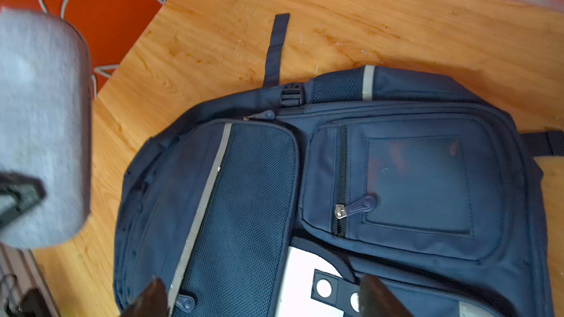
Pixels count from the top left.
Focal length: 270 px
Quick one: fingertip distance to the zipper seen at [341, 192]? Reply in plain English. Estimated at 0.204 meters.
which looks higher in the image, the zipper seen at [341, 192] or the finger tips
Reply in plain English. In the image, the zipper seen at [341, 192] appears higher than the finger tips.
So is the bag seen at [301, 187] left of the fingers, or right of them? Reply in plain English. Right, judging by the image.
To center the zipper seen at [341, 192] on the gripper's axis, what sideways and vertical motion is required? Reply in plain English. The gripper should go 0.083 meters to the right and 0.087 meters down.
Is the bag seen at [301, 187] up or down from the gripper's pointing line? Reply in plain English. In the tool frame, pointing straight at the bag seen at [301, 187] requires the gripper to move down.
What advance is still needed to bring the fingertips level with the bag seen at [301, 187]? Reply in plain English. Approximately 0.177 meters.
